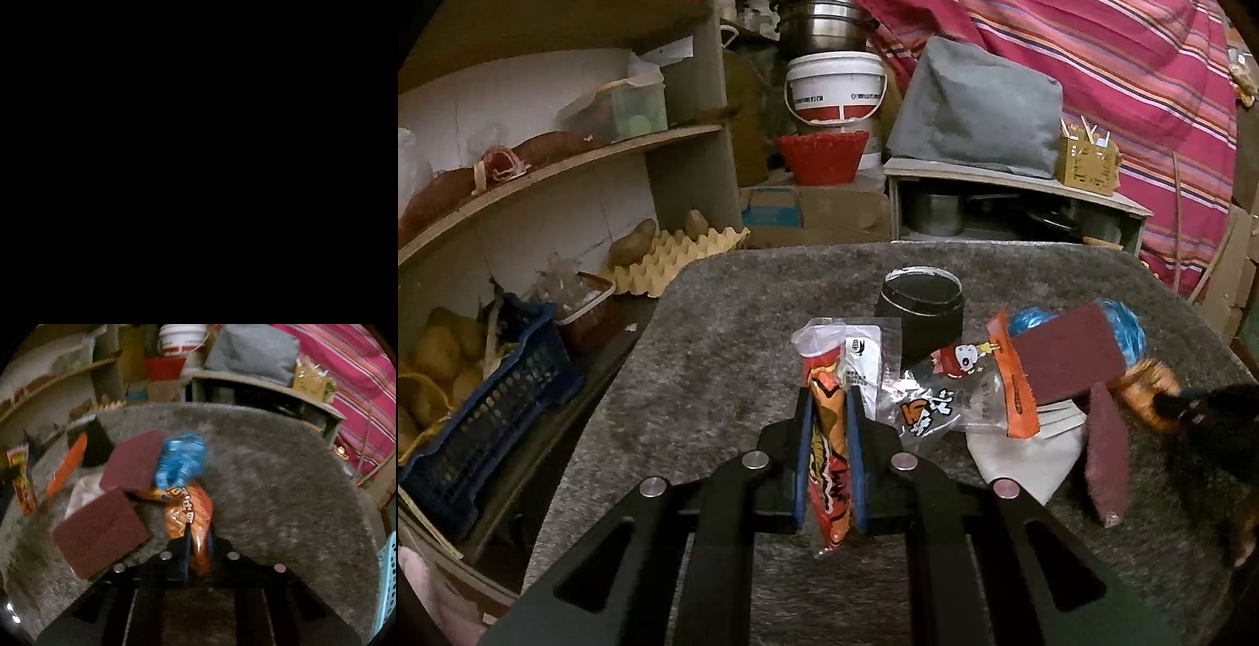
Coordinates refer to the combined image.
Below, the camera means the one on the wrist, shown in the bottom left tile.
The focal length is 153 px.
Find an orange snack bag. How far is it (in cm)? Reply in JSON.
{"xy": [189, 512], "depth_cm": 11.9}
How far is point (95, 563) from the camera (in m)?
0.09
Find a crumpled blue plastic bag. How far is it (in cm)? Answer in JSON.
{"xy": [182, 458], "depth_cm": 13.6}
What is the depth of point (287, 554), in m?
0.11
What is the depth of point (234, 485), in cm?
17.3
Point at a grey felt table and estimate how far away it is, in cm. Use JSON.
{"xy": [272, 484], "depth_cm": 17.2}
